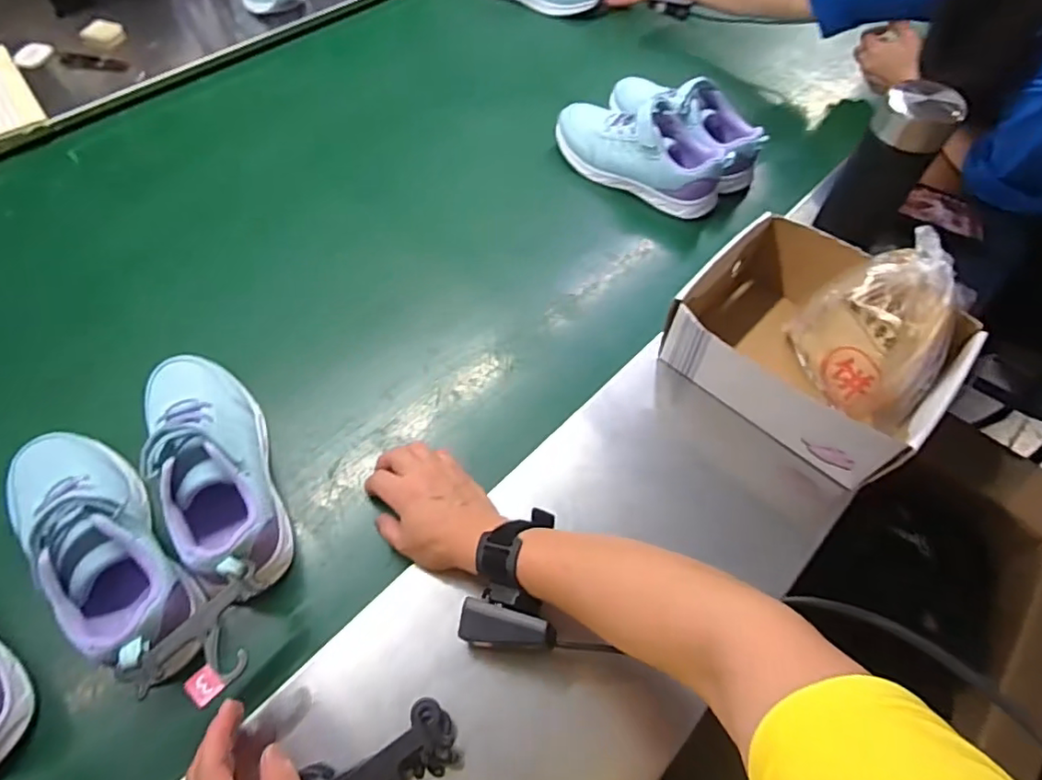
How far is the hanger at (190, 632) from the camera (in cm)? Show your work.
Opposite edges: (120, 679), (251, 567)
Actual span across the view ≈ 11.9 cm
Apparent span = √((251 − 120)² + (679 − 567)²) = 172 px
Focal length ≈ 590 px
Distance = focal length × actual span ÷ apparent span = 590 × 11.9 ÷ 172 = 40.8 cm
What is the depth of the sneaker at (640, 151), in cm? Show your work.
Opposite edges: (561, 110), (720, 179)
Actual span across the view ≈ 22.3 cm
Apparent span = √((720 − 561)² + (179 − 110)²) = 173 px
Distance = focal length × actual span ÷ apparent span = 590 × 22.3 ÷ 173 = 76.1 cm
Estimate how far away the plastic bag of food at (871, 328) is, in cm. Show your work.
Opposite edges: (801, 367), (955, 273)
Actual span across the view ≈ 16.5 cm
Apparent span = √((955 − 801)² + (367 − 273)²) = 180 px
Distance = focal length × actual span ÷ apparent span = 590 × 16.5 ÷ 180 = 54.1 cm
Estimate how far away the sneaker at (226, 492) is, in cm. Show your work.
Opposite edges: (180, 355), (242, 601)
Actual span across the view ≈ 22.0 cm
Apparent span = √((242 − 180)² + (601 − 355)²) = 254 px
Distance = focal length × actual span ÷ apparent span = 590 × 22.0 ÷ 254 = 51.1 cm
